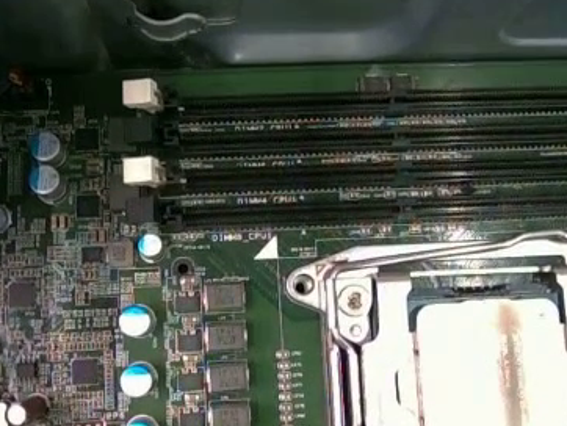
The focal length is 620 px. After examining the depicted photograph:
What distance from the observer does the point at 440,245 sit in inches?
6.83

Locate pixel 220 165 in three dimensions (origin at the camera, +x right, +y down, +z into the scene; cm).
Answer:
(-1.8, -1.3, 17.2)

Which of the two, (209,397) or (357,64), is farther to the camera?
(357,64)

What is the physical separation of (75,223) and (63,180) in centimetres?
1.2

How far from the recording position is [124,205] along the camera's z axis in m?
0.166

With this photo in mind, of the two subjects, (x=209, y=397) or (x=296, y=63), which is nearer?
(x=209, y=397)

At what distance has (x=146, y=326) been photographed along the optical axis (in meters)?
0.156

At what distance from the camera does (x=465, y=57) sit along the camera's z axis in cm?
18.7

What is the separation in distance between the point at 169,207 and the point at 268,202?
30 millimetres

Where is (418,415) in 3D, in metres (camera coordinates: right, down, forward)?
(0.035, 0.052, 0.160)

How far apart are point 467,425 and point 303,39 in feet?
0.365

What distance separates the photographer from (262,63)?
181mm

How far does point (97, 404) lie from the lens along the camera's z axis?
159mm

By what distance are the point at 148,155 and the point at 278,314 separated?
0.180 ft

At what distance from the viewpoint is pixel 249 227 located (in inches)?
6.71

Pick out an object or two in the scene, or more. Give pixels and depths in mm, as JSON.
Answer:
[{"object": "cpu", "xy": [509, 390], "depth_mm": 163}, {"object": "green motherboard", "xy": [231, 151], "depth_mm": 172}]

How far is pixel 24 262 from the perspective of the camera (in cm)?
16.3
